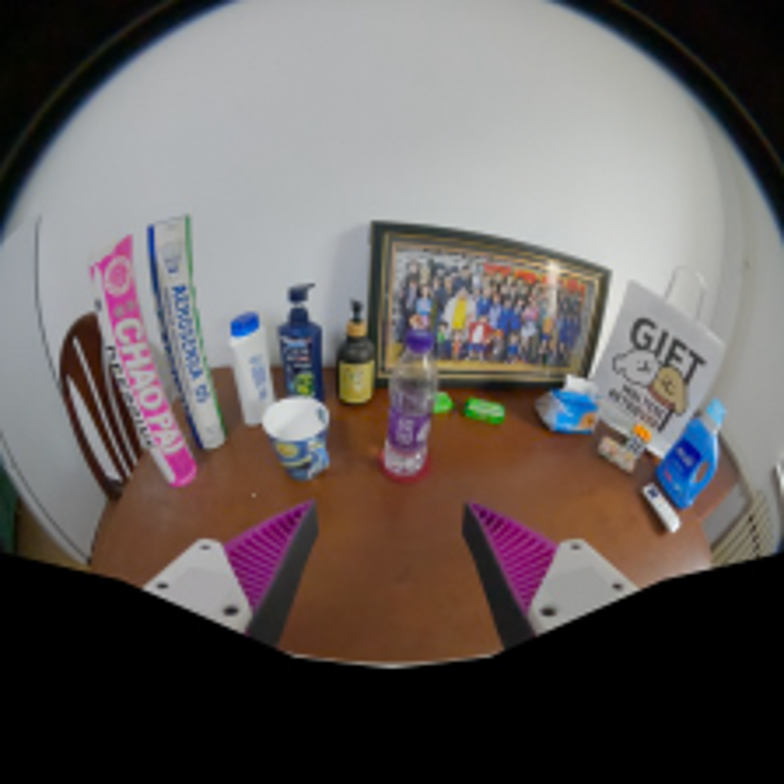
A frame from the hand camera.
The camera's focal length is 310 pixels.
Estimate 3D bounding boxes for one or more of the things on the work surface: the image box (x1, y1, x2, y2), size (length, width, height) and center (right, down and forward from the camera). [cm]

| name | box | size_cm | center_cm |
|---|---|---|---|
| white paper cup | [262, 396, 329, 480] | [9.3, 8.9, 10.9] | [-14.2, 7.9, 43.9] |

